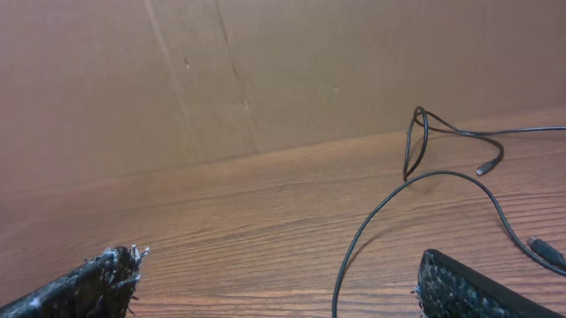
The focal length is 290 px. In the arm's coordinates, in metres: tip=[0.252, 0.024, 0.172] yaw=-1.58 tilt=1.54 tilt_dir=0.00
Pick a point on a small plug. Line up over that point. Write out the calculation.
Small plug: at (541, 247)
Where the gripper would land: below the image
Error right in the image ≈ 0.212 m
Error up in the image ≈ 0.137 m
Image right, in the arm's axes = (cos(yaw), sin(yaw)) = (cos(-1.58), sin(-1.58)) = (-0.009, -1.000)
Image up, in the arm's axes = (-sin(yaw), cos(yaw)) = (1.000, -0.009)
Move = error right × image right + error up × image up = 0.212 × (-0.009, -1.000) + 0.137 × (1.000, -0.009) = (0.135, -0.213) m
New position = tip + move = (0.252, 0.024) + (0.135, -0.213) = (0.387, -0.189) m
Length of the move = √(0.135² + (-0.213)²) = 0.252 m
Lined up before the move (within 0.02 m)? 0.252 ≥ 0.02, so no
